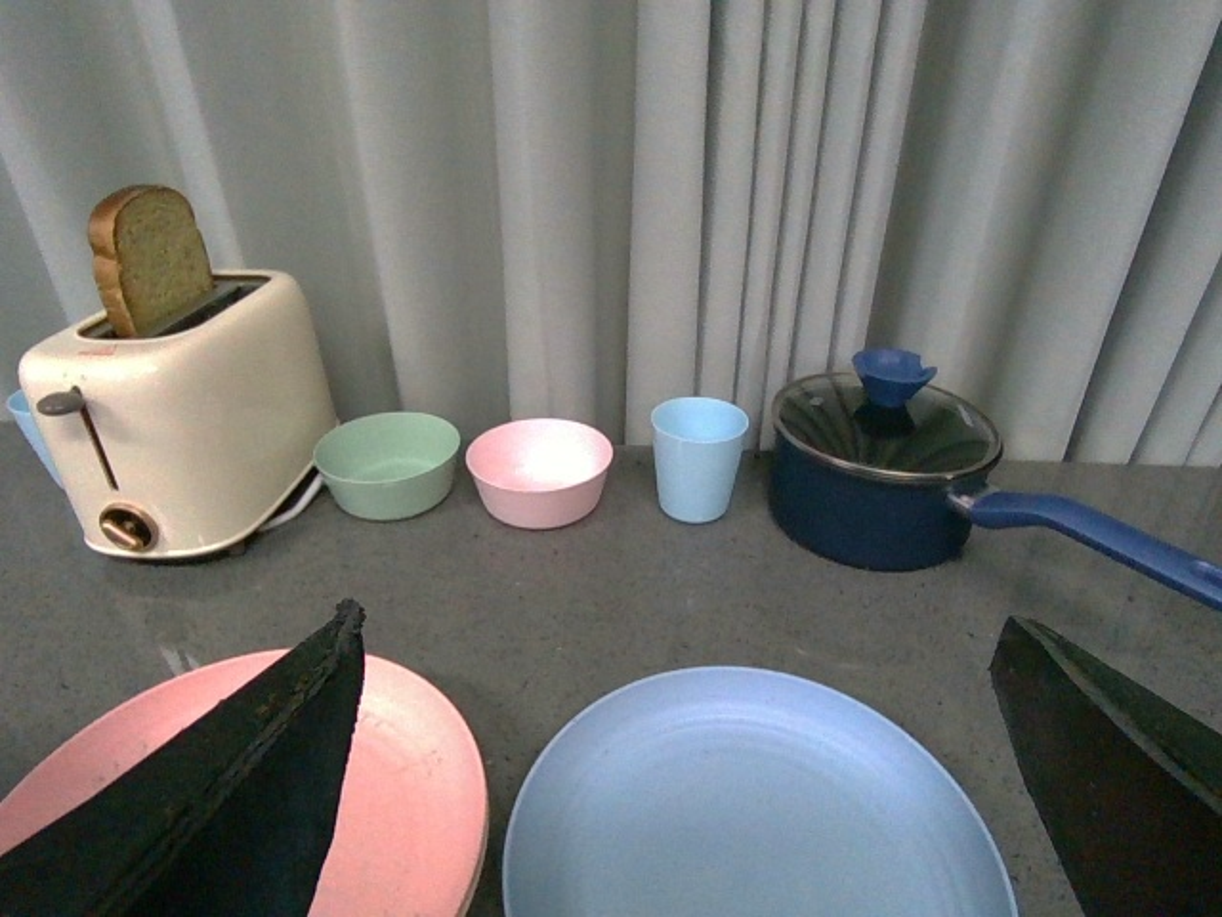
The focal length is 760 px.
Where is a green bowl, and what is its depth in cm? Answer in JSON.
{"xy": [375, 453], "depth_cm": 67.5}
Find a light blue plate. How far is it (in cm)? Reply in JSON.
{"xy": [707, 791], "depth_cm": 39.3}
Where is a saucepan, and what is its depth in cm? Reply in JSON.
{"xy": [884, 463], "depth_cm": 52.7}
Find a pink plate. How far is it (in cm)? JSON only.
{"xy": [409, 841], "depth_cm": 36.4}
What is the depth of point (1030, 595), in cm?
54.2
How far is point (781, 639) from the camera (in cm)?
50.4
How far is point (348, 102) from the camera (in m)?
0.569
